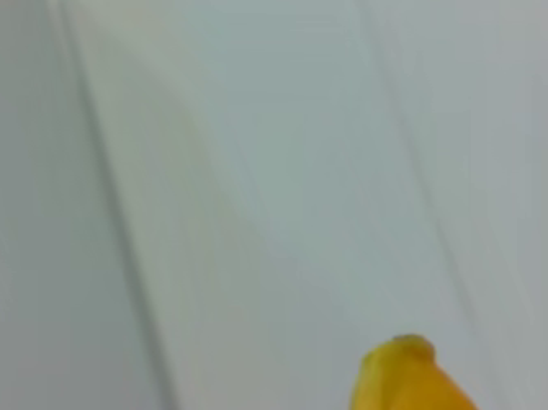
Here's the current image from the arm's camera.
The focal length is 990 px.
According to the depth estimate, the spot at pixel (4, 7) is 137.3 cm from the camera.
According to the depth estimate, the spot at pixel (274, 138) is 86.9 cm from the camera.
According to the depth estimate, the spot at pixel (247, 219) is 96.1 cm from the camera.
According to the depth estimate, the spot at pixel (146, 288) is 131.1 cm from the camera.
